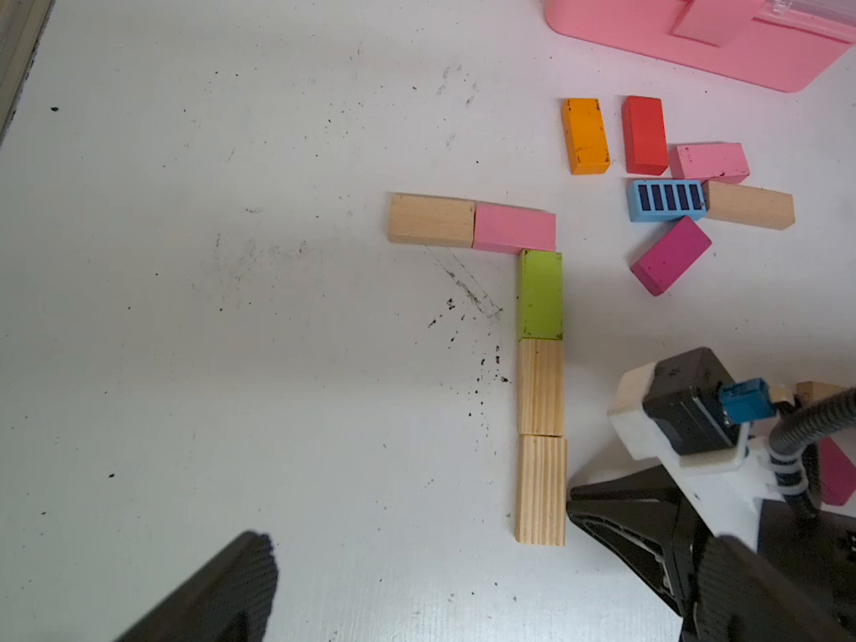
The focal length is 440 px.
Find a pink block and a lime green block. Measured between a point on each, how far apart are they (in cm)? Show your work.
Pink block: at (658, 269), depth ~ 32.5 cm
Lime green block: at (539, 264), depth ~ 31.3 cm
Offset in the image plane ~ 8.9 cm
Depth offset = 32.5 - 31.3 = 1.2 cm
Total distance = sqrt(offset in the image plane**2 + depth offset**2) = sqrt(8.9**2 + 1.2**2) = 9.0 cm
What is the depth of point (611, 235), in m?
0.342
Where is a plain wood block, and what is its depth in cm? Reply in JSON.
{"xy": [543, 451], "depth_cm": 28.1}
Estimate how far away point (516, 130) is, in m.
0.355
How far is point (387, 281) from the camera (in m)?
0.308
